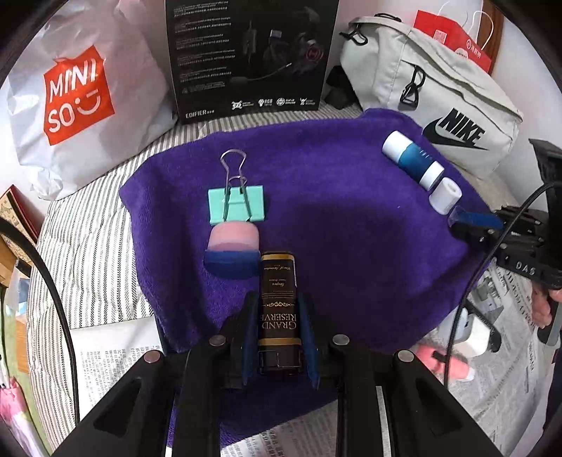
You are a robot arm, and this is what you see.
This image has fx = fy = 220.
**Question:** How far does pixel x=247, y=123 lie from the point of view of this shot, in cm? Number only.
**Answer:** 25.5

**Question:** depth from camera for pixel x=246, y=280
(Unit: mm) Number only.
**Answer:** 141

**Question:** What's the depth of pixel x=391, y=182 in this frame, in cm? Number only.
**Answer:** 20.2

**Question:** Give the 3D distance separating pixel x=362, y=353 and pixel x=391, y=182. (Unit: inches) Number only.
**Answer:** 7.7

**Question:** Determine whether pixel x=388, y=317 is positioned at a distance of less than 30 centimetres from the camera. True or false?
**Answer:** true

